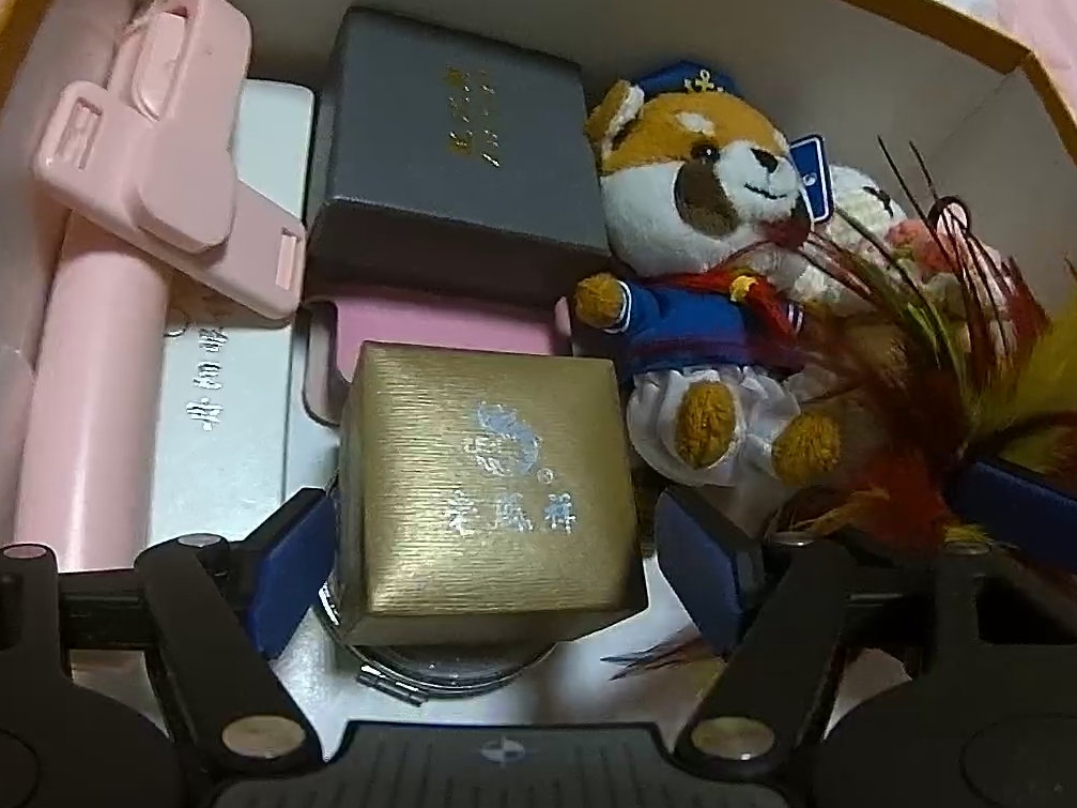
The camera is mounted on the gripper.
If the image were flipped so that up becomes down, which side of the blue sailor suit at pixel (683, 328) would the pink selfie stick at pixel (145, 200) be on, left or right?
a. right
b. left
b.

Would turning the camera right swing it away from or toward the pink selfie stick at pixel (145, 200)?
a. away from
b. toward
a.

In a horizontally flipped copy of this photo, is the blue sailor suit at pixel (683, 328) to the left or right of the small white crocheted toy at pixel (862, 211)?
a. right
b. left
a.

Right or left: which direction should I push the small white crocheted toy at pixel (862, 211) to close its gap with the photo's centre line?
a. right
b. left
b.

